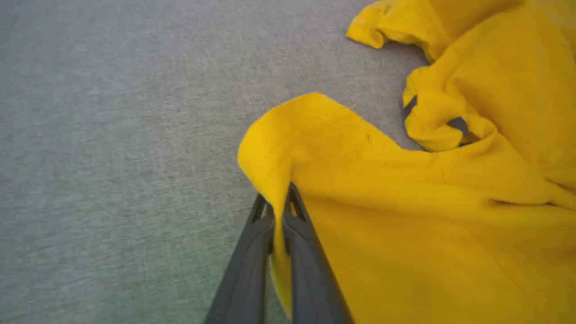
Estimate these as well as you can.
Prompt: What's the distance to the garment at 428,225 from the camera position, in cm? No need to be exact. Number only.
Response: 11

Prompt: how far is the surface at 99,200 from the garment at 428,225 in real life
Measure in cm. No need to be exact. Number only.
Response: 16

Prompt: How far is the surface at 508,127 to the surface at 105,110, in cm? No need to be exact. Number only.
Response: 23

Prompt: Distance, the surface at 448,284 to the surface at 200,102, in cm? No need to be exact. Number only.
Response: 16

Prompt: How far is the surface at 111,257 from where the picture was taken, in cm? No need to be exact. Number only.
Response: 10

Prompt: the camera and the surface at 99,200 less than 4 cm apart? Reply YES or NO.
Response: NO.

